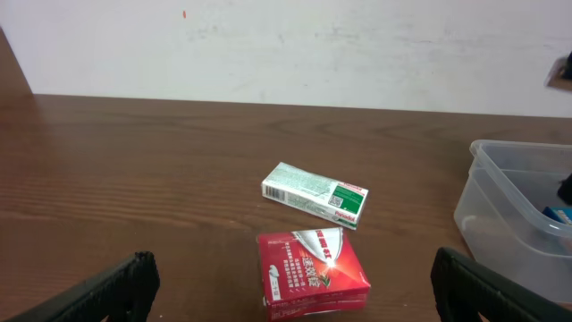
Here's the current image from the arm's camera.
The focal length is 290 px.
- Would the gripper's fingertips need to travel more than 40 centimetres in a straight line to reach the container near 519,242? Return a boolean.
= false
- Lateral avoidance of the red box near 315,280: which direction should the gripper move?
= left
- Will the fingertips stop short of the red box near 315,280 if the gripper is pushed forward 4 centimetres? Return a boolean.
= true
